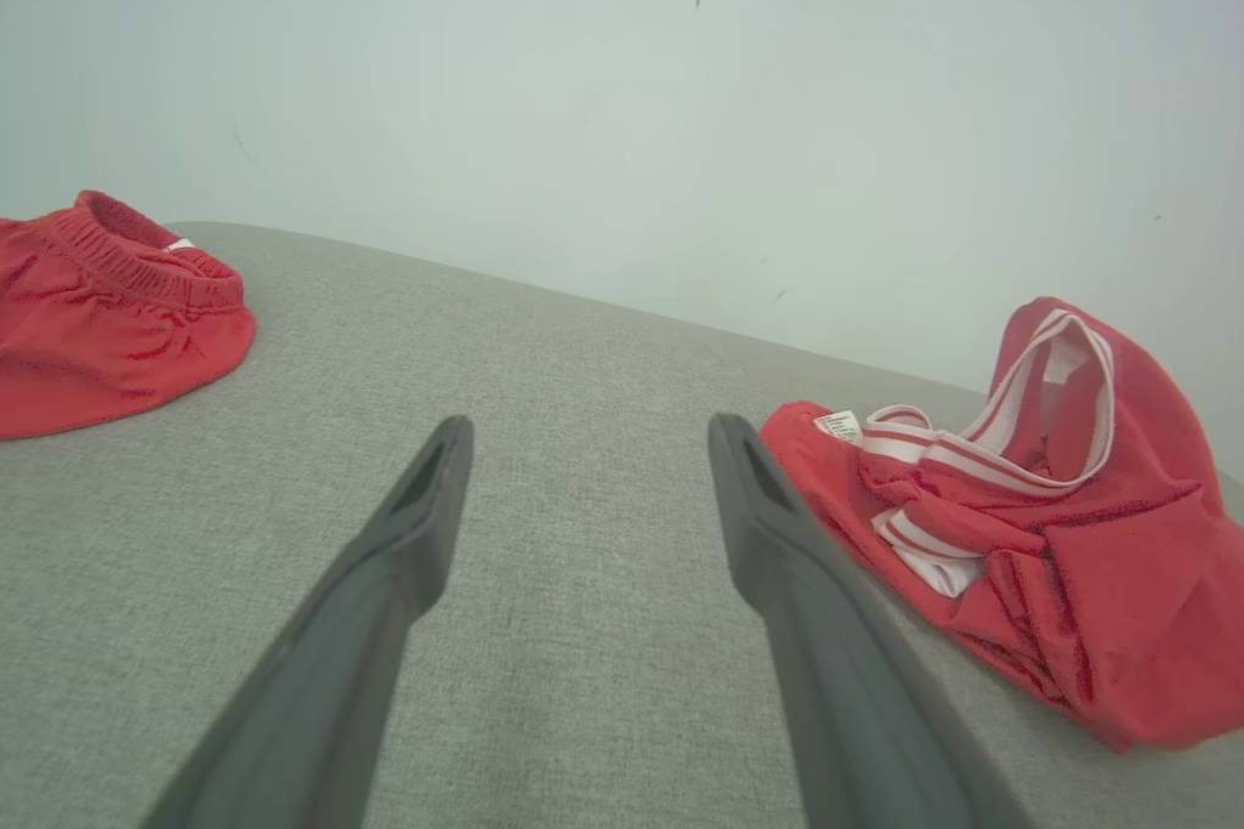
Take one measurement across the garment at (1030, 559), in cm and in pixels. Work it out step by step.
Actual span: about 13.7 cm
Opposite edges: (915, 607), (1216, 482)
Apparent span = sqrt((1216 - 915)^2 + (607 - 482)^2) = 326 px
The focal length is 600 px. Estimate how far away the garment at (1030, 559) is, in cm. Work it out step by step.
Distance from the camera = focal length * actual span / apparent span = 600 * 13.7 / 326 = 25.2 cm
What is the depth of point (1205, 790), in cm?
23.3
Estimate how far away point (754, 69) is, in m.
0.563
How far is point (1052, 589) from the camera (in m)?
0.243
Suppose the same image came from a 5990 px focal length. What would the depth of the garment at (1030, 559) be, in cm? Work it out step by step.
Distance from the camera = focal length * actual span / apparent span = 5990 * 13.7 / 326 = 251.7 cm
